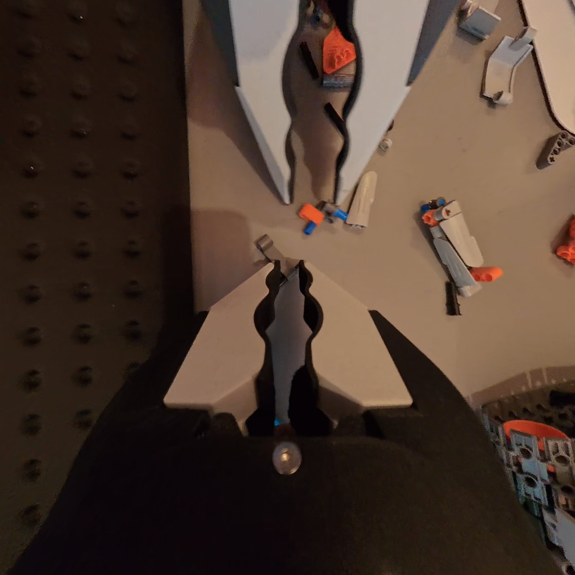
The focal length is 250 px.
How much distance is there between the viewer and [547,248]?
0.190m

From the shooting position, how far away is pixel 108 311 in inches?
5.11

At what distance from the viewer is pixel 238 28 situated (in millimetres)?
94

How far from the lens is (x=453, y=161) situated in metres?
0.184

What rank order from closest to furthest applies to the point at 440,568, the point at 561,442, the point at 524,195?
the point at 440,568
the point at 561,442
the point at 524,195

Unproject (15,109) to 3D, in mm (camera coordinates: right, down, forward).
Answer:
(-140, -92, 129)

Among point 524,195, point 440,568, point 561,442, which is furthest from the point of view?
point 524,195

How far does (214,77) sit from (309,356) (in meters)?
0.192

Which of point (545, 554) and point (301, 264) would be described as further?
point (301, 264)

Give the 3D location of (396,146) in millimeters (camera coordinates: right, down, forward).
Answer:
(80, -102, 179)

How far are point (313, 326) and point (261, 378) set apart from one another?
4.2 centimetres

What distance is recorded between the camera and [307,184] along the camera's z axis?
169 millimetres

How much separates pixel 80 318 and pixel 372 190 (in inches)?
7.35

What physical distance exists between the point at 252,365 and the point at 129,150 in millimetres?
139

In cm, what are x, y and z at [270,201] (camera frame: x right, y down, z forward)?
(-1.1, -5.7, 16.6)

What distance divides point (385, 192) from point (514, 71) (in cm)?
14.7

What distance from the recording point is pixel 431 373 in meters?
0.071

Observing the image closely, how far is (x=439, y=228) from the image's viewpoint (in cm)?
16.5

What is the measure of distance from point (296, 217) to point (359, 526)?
0.153 metres

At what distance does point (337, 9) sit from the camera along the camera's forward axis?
11.4 centimetres

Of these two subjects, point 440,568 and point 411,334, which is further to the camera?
point 411,334

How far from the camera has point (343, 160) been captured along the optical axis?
127mm
